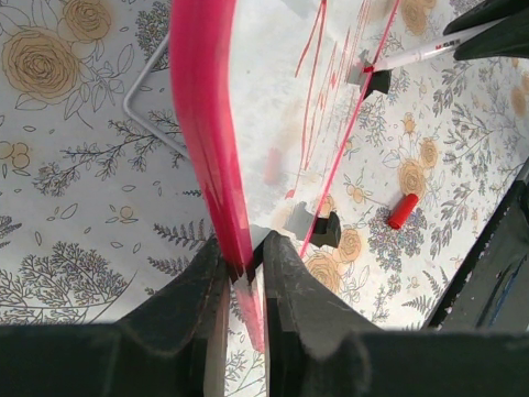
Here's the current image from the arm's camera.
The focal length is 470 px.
[request] Sorting objects by depth in ascending order, with depth measured from the camera, which comes first, the white marker at pixel (445, 44) or the red cap at pixel (403, 209)?
[reply] The white marker.
[request] Of the two sideways gaps around the red cap at pixel (403, 209), is the gap to the left border the smaller one?
[reply] No.
[request] Suppose a depth-based mist overlay is applied to the picture. Which of the red cap at pixel (403, 209) or the white marker at pixel (445, 44) would be hidden more by the mist?
[reply] The red cap.
